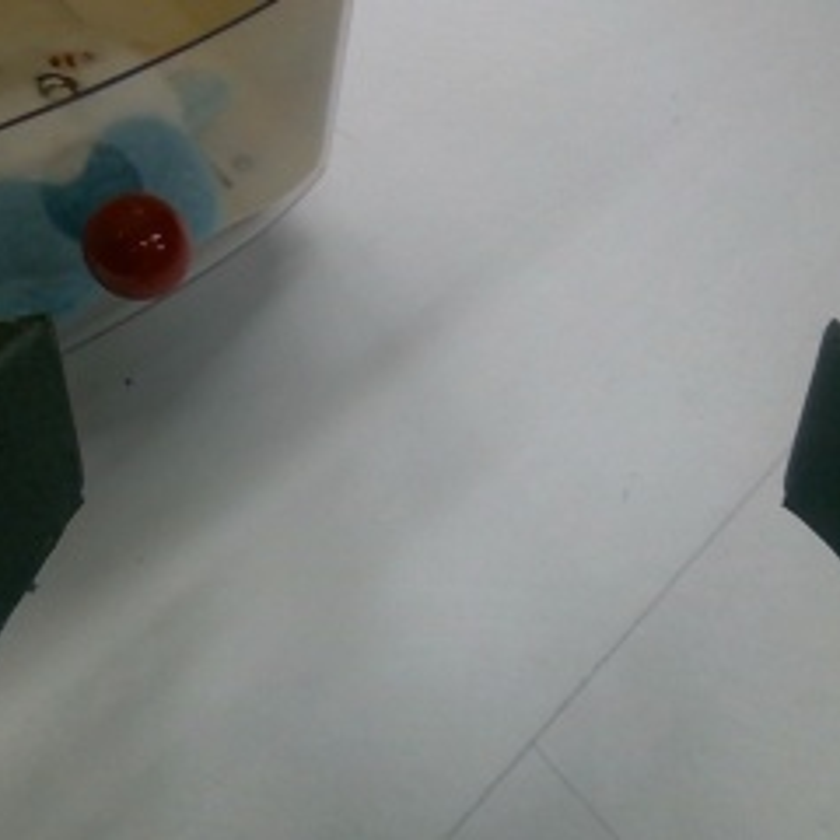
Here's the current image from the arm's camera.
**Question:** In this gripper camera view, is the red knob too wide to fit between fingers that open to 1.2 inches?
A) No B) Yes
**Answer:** A

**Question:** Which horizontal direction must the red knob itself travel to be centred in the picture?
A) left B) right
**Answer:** B

